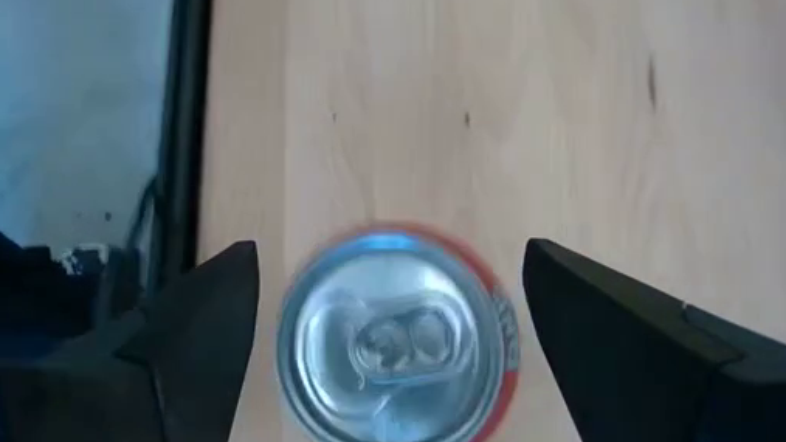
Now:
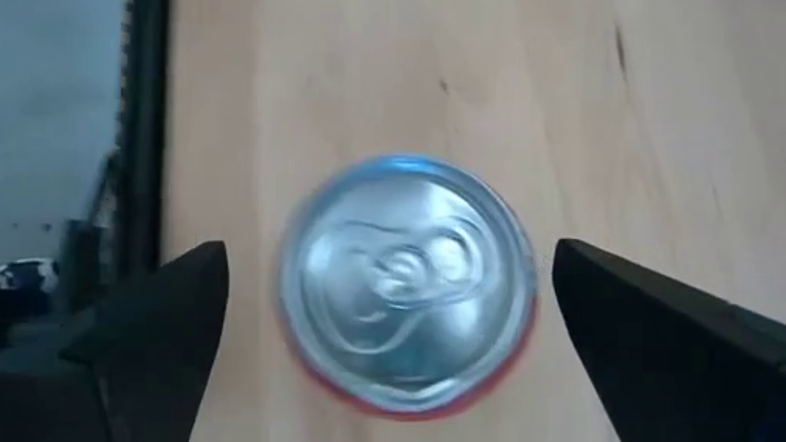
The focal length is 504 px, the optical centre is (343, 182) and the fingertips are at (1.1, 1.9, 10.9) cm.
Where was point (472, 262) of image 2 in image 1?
[450, 341]
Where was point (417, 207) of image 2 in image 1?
[405, 285]
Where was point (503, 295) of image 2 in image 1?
[478, 373]
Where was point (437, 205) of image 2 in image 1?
[424, 285]
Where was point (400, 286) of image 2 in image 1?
[381, 361]
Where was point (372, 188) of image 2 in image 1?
[366, 263]
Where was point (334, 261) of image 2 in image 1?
[326, 330]
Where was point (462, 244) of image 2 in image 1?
[443, 324]
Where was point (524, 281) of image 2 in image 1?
[501, 360]
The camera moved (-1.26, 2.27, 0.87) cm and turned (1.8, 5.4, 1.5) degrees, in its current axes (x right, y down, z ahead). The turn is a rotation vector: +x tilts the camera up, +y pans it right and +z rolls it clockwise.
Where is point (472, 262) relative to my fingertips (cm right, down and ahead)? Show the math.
Same point in image 1: (450, 341)
Lens distortion: small
Corrected for the turn = (450, 341) rotated by (-1.8, -5.4, -1.5) degrees = (406, 354)
Shift in y = 354 − 262 = 92 px
Pixels from centre = 354 − 182 = 172 px
Depth = (focal length × move down − pixels from centre × move ahead) / shift = (504 × 2.27 − 172 × 0.87) / 92 = (1144.08 − 149.64) / 92 = 994.44 / 92 = 10.8 cm
Right of the camera = (x − centre x) × depth / focal length = (472 − 343) × 10.8 / 504 = 2.8 cm
Down from the camera = (y − centre y) × depth / focal length = (262 − 182) × 10.8 / 504 = 1.7 cm
From the fingertips = (right, down, depth) − fingertips = (2.8, 1.7, 10.8) − (1.1, 1.9, 10.9) = (1.7, -0.2, -0.1) cm
If I closed now, would that point be between the fingertips? yes
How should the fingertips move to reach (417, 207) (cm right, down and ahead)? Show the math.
Same point in image 1: (405, 285)
Lens distortion: small
Corrected for the turn = (405, 285) rotated by (-1.8, -5.4, -1.5) degrees = (360, 300)
Shift in y = 300 − 207 = 93 px
Pixels from centre = 300 − 182 = 118 px
Depth = (focal length × move down − pixels from centre × move ahead) / shift = (504 × 2.27 − 118 × 0.87) / 93 = (1144.08 − 102.66) / 93 = 1041.42 / 93 = 11.2 cm
Right of the camera = (x − centre x) × depth / focal length = (417 − 343) × 11.2 / 504 = 1.6 cm
Down from the camera = (y − centre y) × depth / focal length = (207 − 182) × 11.2 / 504 = 0.6 cm
From the fingertips = (right, down, depth) − fingertips = (1.6, 0.6, 11.2) − (1.1, 1.9, 10.9) = (0.5, -1.3, 0.3) cm
If I closed now, would that point be between the fingertips? maybe
